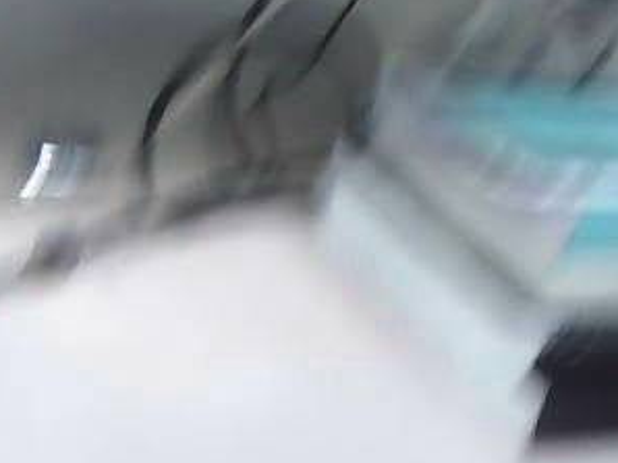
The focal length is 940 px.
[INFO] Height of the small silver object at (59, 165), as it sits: 23mm
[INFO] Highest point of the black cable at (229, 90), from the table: 80mm
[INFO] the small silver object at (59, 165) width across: 37mm
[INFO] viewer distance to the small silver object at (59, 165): 535mm
